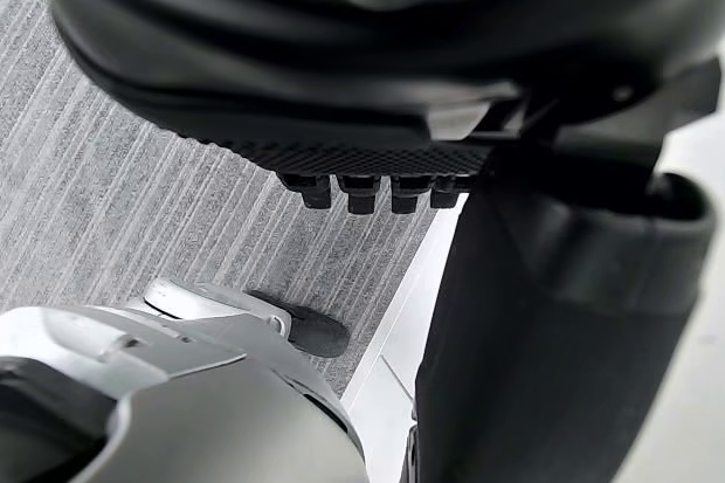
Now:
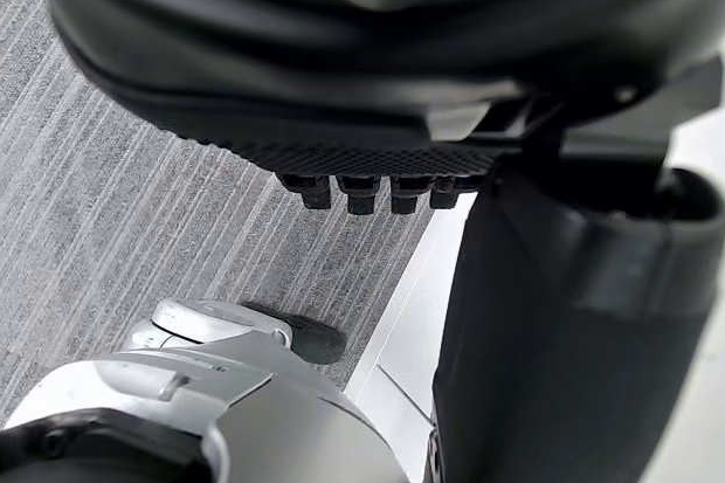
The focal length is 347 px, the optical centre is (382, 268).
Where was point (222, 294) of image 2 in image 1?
[228, 282]
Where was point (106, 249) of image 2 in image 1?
[117, 238]
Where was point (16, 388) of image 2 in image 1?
hidden
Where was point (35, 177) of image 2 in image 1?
[50, 168]
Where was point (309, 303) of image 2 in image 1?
[314, 292]
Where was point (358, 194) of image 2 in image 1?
on the gripper
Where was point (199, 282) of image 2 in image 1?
[206, 270]
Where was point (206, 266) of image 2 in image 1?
[213, 254]
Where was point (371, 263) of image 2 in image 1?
[378, 252]
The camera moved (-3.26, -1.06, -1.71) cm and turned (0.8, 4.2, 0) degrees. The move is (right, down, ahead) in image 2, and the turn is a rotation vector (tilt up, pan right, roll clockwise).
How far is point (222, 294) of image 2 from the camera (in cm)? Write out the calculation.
In image 1: (228, 282)
Lens distortion: small
With the camera's turn undone = (228, 282) rotated by (-0.8, -4.2, 0) degrees = (196, 287)
Parallax in x = 196 − 222 = -26 px
Pixels from centre = 196 − 382 = -186 px
Depth = (focal length × move right − pixels from centre × move ahead) / parallax = (347 × (-3.26) − (-186) × (-1.71)) / (-26) = (-1131.22 − 318.06) / (-26) = -1449.28 / (-26) = 55.7 cm
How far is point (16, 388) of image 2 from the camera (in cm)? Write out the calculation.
In image 1: hidden, so can't triangulate
Depth by eye ≈ 49.1 cm
